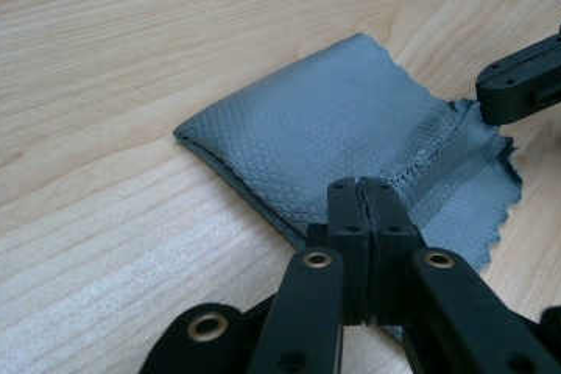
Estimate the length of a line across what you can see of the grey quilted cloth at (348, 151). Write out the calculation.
Physical span ≈ 12.2 cm
Endpoints: (244, 88), (495, 241)
Apparent span = sqrt((495 - 244)^2 + (241 - 88)^2) = 294 px
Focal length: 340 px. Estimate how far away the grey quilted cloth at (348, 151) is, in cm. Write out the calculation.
Depth = focal length * physical span / apparent span = 340 * 12.2 / 294 = 14.1 cm
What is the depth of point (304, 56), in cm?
19.0
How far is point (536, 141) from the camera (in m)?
0.200
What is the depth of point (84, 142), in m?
0.127
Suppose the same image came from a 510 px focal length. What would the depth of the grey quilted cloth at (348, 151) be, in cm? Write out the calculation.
Depth = focal length * physical span / apparent span = 510 * 12.2 / 294 = 21.2 cm
